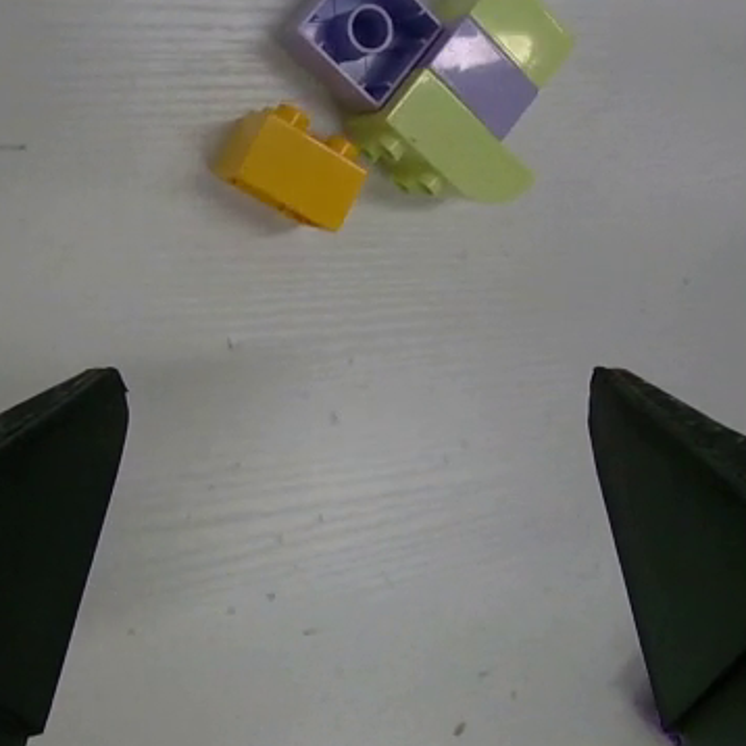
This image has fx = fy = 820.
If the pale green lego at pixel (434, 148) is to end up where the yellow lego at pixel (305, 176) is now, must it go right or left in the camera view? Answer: left
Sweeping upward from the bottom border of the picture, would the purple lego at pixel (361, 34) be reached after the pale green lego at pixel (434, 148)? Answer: yes
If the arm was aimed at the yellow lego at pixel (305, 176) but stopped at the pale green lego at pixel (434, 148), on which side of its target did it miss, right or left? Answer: right
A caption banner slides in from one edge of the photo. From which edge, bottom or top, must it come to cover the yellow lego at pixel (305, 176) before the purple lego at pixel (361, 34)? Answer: bottom
